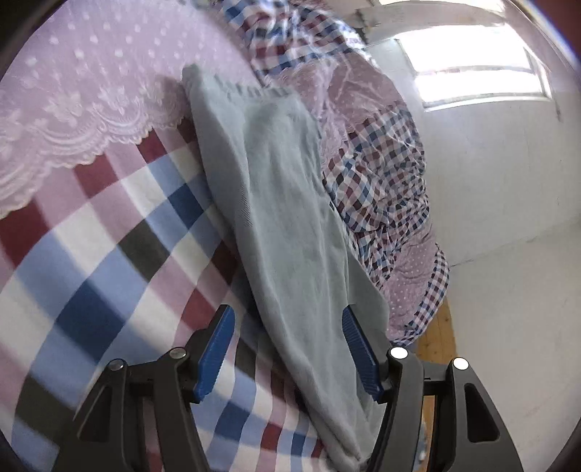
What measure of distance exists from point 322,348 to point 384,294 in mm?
651

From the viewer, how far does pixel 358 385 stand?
0.253m

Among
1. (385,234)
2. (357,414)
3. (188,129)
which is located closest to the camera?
(188,129)

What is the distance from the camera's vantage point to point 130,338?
0.073 m

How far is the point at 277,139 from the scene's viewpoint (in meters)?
0.213

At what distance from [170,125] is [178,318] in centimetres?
13.3

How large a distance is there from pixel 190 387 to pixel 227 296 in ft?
0.295

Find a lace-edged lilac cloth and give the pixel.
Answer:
(72,90)

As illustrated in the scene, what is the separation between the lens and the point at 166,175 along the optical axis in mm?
120

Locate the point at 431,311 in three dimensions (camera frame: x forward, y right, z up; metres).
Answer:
(0.805, 0.635, -0.260)

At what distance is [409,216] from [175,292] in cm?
91.1

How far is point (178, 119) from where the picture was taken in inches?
5.35

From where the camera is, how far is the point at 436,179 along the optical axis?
104.7cm

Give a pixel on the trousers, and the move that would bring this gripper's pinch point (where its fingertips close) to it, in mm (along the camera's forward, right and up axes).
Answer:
(283, 203), offset (77, -3, 80)

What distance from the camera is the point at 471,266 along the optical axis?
127.9 cm

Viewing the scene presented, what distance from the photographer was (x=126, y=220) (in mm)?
87

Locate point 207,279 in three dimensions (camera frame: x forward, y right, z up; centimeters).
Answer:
(13.5, -5.0, -1.7)

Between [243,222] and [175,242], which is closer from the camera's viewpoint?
[175,242]

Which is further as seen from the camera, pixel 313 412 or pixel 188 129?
pixel 313 412
